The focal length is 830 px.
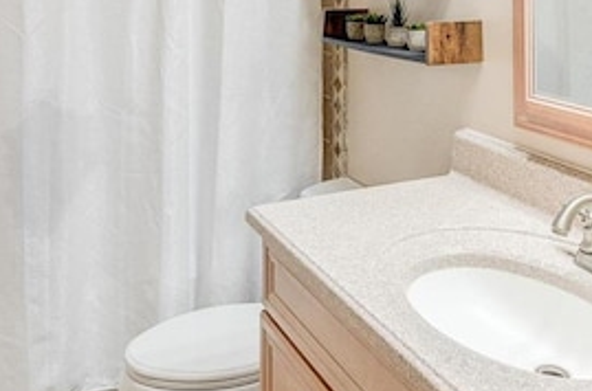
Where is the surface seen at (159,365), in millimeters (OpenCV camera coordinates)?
(-314, 405, 2065)

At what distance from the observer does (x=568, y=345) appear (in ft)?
4.07

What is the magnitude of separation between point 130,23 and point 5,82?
36 cm

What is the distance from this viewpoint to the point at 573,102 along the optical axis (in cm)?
156

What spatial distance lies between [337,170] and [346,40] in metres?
0.48

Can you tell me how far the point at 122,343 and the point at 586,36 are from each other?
1.68 m

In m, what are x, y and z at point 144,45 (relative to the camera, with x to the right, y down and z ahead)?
(-0.42, -0.43, 2.44)

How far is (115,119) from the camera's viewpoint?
2.46 m

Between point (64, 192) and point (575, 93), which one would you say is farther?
point (64, 192)

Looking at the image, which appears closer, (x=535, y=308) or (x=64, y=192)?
(x=535, y=308)

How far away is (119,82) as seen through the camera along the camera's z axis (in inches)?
96.3

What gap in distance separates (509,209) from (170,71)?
3.88 ft

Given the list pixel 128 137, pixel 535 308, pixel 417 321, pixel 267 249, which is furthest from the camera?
pixel 128 137

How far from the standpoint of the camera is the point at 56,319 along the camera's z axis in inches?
99.0

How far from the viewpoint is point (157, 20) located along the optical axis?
7.99ft

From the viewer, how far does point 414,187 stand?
1844 millimetres

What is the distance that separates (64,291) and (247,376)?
2.41 ft

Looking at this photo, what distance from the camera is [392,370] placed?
1.09 meters

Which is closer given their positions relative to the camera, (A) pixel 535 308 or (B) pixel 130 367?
(A) pixel 535 308

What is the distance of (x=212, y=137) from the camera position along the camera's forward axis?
256 cm

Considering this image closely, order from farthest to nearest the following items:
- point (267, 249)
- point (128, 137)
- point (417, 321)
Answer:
point (128, 137) > point (267, 249) > point (417, 321)

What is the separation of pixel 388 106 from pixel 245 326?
72 cm

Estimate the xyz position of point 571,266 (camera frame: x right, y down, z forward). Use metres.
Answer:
(0.45, 0.12, 1.32)
